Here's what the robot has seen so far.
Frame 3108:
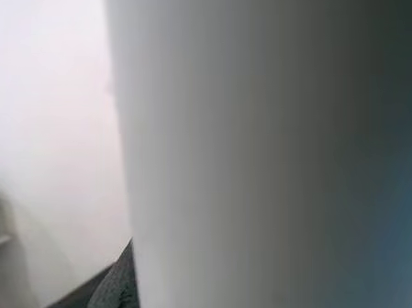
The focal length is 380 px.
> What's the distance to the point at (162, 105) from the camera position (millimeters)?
about 67 millimetres
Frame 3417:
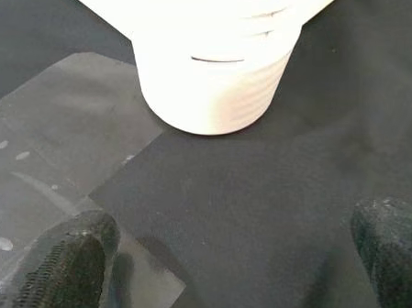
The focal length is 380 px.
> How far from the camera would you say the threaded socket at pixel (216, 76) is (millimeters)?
about 127 millimetres
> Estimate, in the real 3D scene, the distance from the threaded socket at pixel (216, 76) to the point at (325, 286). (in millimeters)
about 81 millimetres
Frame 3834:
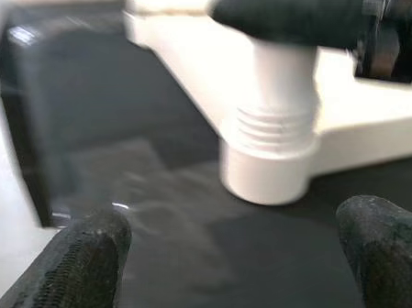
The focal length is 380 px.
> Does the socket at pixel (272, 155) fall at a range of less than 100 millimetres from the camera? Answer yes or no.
no
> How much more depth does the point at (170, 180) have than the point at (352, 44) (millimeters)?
about 123 millimetres
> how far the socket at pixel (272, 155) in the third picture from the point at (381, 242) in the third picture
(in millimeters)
about 157 millimetres
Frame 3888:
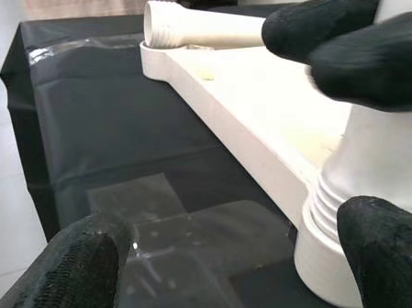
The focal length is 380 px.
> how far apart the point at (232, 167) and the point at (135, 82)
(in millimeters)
about 211 millimetres
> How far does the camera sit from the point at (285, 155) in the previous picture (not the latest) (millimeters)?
about 233 millimetres
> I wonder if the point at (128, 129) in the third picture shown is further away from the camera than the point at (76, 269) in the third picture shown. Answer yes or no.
yes
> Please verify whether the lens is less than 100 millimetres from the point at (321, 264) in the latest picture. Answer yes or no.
no
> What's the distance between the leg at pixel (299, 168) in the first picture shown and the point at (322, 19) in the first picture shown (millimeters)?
about 20 millimetres
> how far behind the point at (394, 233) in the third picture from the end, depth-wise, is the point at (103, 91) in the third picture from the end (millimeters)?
about 89 millimetres
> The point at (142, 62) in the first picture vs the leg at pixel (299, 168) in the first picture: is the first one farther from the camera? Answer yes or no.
yes
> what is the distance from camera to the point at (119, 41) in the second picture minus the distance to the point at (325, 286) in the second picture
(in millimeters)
about 60 millimetres
